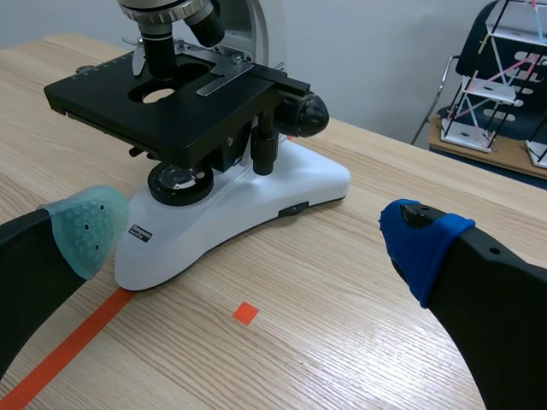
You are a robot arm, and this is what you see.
> What distance is the chair-like rack at (501, 73) from the camera at? Answer in a sentence.
It's about 1.027 metres away.
> How far from the camera would you say the point at (368, 375) is? Answer in a sentence.
I'd estimate 0.299 metres.
> State how much farther from the camera the point at (314, 110) is than the microscope at (214, 145). Answer in a sentence.
My estimate is 0.101 metres.
> Depth order question: does the point at (152, 342) come after the point at (409, 223) going away from the camera? Yes or no?
yes
